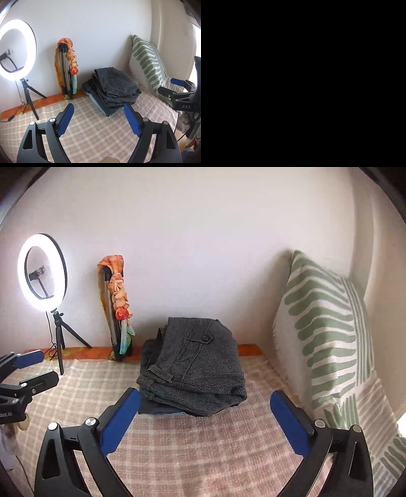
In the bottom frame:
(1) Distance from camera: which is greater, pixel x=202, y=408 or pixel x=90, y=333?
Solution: pixel x=90, y=333
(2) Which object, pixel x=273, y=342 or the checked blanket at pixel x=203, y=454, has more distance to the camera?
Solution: pixel x=273, y=342
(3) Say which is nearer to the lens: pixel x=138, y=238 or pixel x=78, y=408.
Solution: pixel x=78, y=408
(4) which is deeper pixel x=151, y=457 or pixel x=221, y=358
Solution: pixel x=221, y=358
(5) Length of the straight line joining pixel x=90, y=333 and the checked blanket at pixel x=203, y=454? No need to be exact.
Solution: 0.54 m
